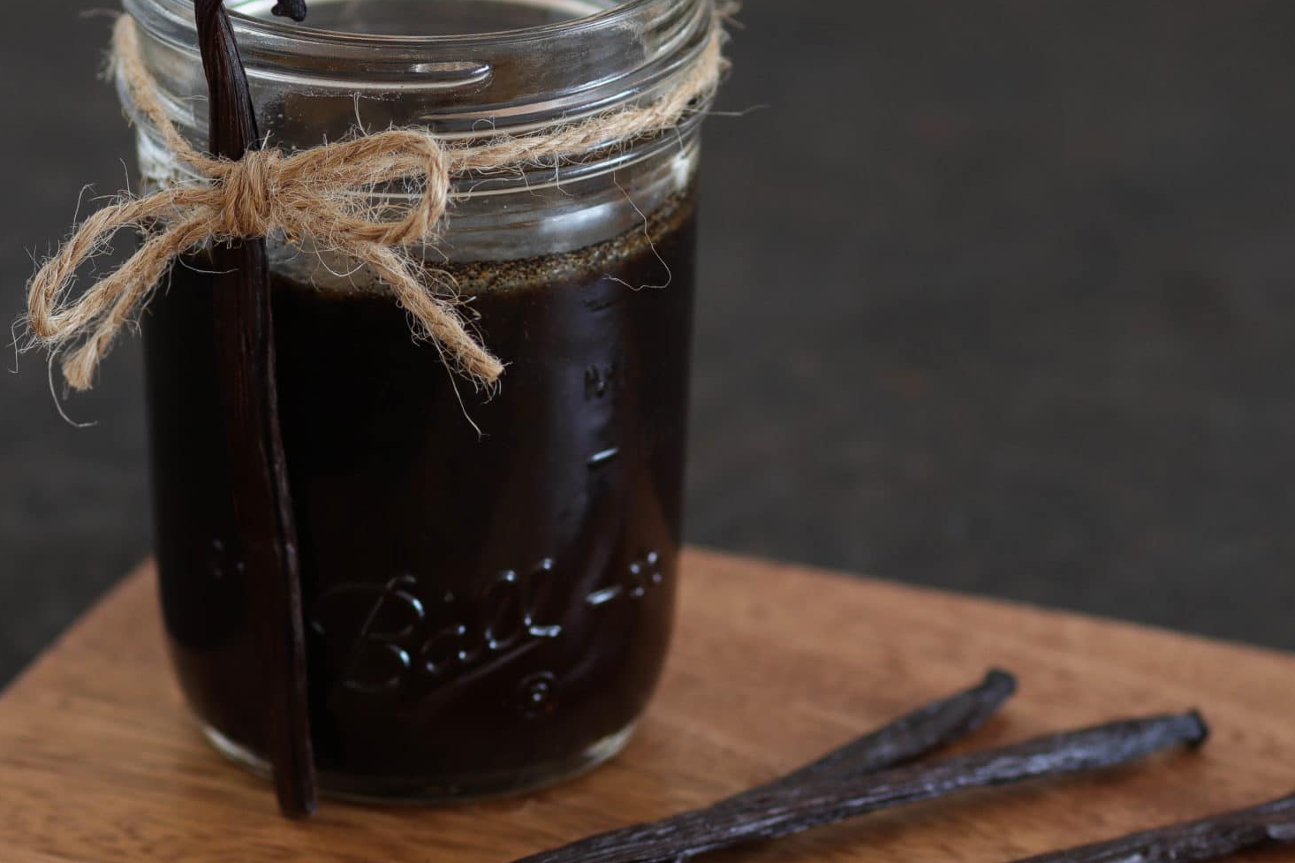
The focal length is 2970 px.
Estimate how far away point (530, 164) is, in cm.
39.4
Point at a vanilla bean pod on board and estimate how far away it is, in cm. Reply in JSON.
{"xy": [744, 827], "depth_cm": 43.0}
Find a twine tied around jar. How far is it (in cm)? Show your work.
Pixel: (321, 208)
Opposite edges: (33, 279), (717, 84)
Apparent size = √((717 - 33)² + (279 - 84)²) = 711 px
Actual size ≈ 9.3 cm
Distance from the camera = focal length × actual size / apparent size = 2970 × 9.3 / 711 = 38.8 cm
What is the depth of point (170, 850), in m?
0.432
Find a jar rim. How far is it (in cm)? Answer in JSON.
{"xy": [415, 48], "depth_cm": 38.6}
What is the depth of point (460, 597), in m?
0.423
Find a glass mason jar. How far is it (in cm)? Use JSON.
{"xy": [556, 286], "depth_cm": 40.8}
